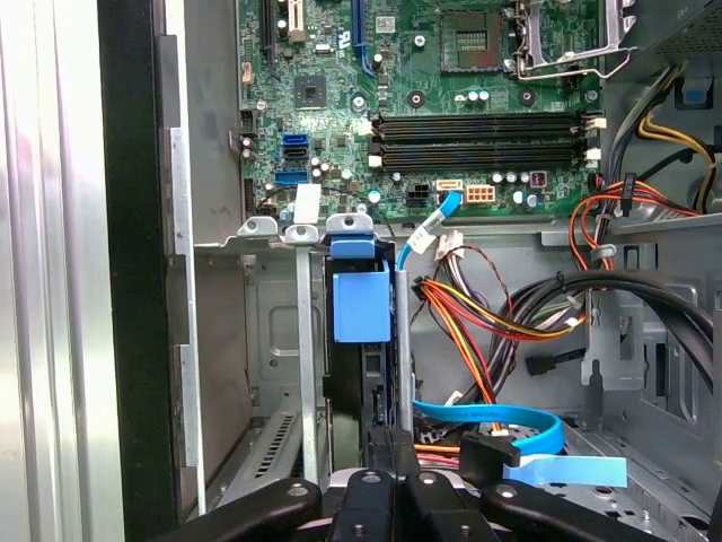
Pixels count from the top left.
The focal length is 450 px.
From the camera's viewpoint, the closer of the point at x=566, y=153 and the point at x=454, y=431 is the point at x=454, y=431.
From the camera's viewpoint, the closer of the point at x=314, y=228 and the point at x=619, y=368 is the point at x=314, y=228.
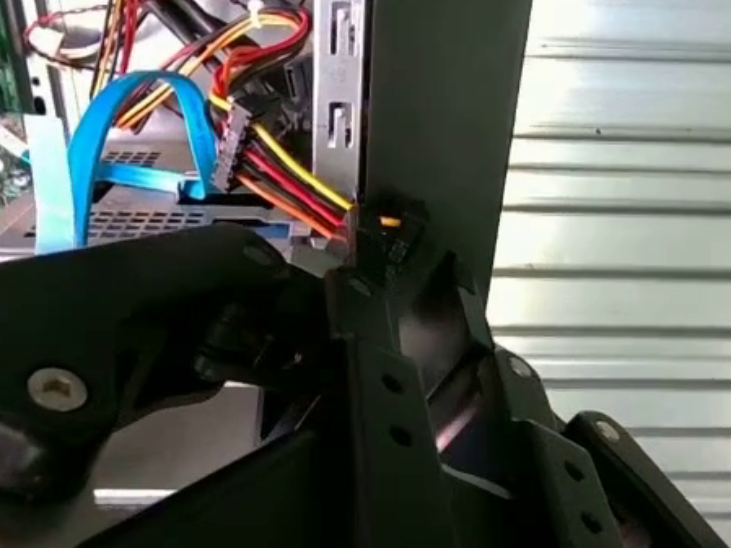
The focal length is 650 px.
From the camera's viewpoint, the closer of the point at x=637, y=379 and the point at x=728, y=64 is the point at x=728, y=64.
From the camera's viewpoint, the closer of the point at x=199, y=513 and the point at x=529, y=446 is the point at x=199, y=513.
